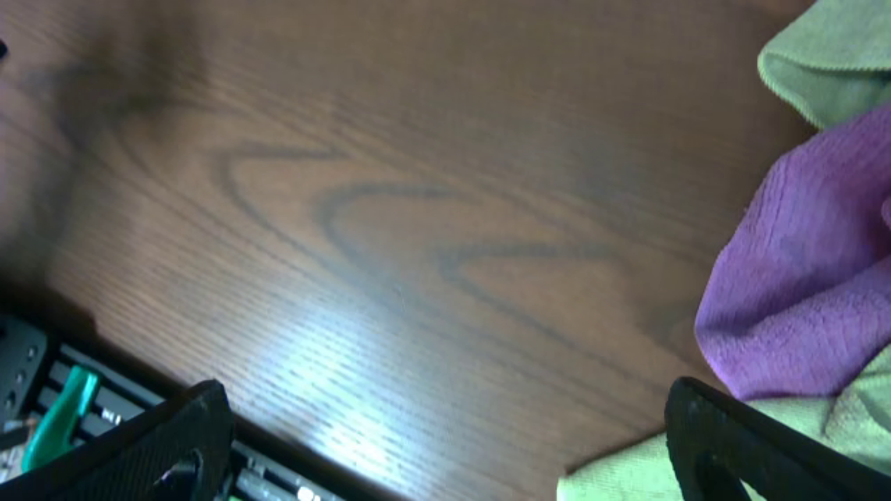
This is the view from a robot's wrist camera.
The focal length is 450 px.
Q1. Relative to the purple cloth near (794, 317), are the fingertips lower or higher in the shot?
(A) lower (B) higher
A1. (A)

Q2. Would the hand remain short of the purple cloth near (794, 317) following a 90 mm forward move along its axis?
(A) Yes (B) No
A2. (A)

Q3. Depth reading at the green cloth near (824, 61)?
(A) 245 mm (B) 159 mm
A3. (A)

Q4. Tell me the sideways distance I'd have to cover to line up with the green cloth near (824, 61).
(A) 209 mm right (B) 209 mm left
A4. (A)

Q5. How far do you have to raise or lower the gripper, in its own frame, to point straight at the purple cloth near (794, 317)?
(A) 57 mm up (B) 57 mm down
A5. (B)

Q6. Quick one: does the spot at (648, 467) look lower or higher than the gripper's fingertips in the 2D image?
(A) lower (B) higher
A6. (A)

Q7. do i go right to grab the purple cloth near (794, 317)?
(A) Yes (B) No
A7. (A)

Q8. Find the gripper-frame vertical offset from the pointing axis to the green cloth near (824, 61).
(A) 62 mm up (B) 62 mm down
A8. (A)

